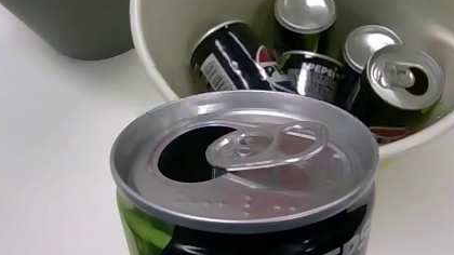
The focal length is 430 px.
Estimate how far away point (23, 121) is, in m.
0.474
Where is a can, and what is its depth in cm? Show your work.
Position in the image: (227, 56)
Edge pixels: (191, 54), (275, 56)
Apparent span = √((275 - 191)² + (56 - 54)²) = 84 px
Actual span ≈ 6.0 cm
Distance = focal length · actual span / apparent span = 430 · 6.0 / 84 = 30.7 cm
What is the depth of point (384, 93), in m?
0.282
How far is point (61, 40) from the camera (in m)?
0.459
